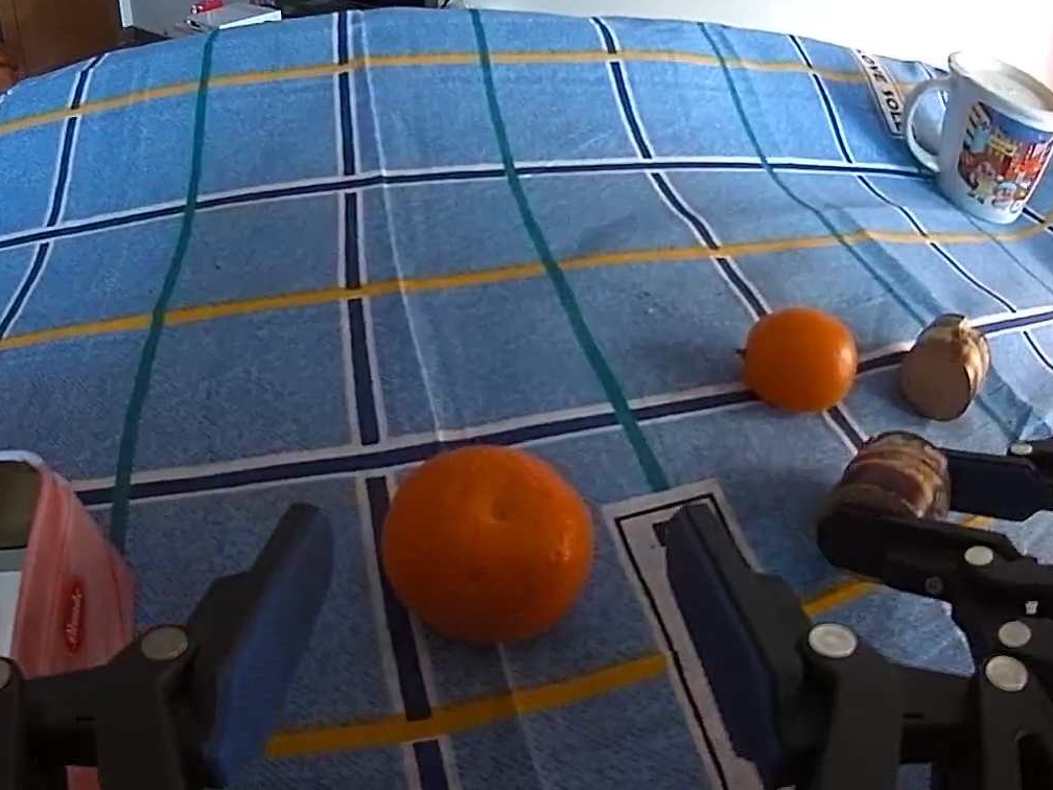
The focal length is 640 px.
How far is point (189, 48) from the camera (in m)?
0.30
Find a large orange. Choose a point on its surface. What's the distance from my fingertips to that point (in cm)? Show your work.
Where the fingertips would meet: at (495, 519), depth ≈ 13.1 cm
Large orange: at (484, 542), depth ≈ 12.7 cm
Forward = object depth - fingertip depth = 12.7 - 13.1 = -0.4 cm
Right of the fingertips ≈ -0.2 cm
Down from the fingertips ≈ 0.4 cm
Distance = √(forward² + right² + down²) = √((-0.4)² + (-0.2)² + 0.4²) = 0.6 cm
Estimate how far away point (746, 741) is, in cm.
7.1
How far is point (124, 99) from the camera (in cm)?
28.6
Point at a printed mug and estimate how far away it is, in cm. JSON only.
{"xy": [989, 148], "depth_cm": 30.9}
